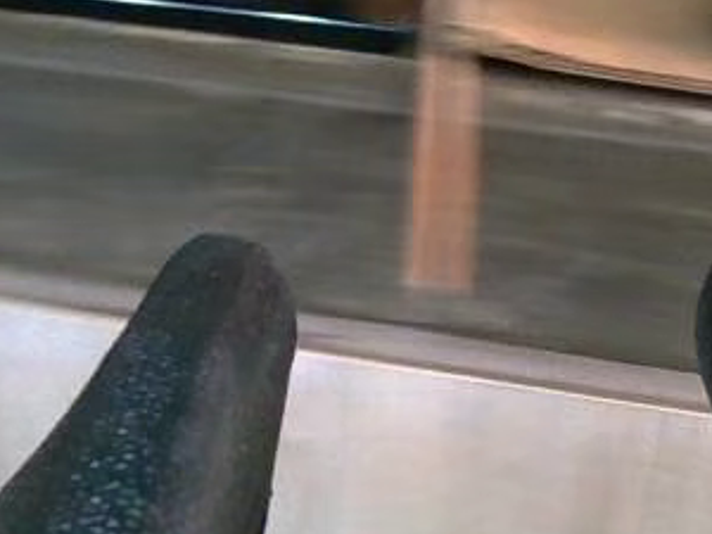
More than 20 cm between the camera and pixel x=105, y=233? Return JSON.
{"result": true}

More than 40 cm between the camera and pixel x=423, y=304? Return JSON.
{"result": false}

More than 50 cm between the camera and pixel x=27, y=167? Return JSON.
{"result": false}

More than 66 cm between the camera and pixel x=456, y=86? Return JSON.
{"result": false}

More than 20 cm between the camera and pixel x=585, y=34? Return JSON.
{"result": true}

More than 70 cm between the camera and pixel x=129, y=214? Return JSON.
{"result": false}

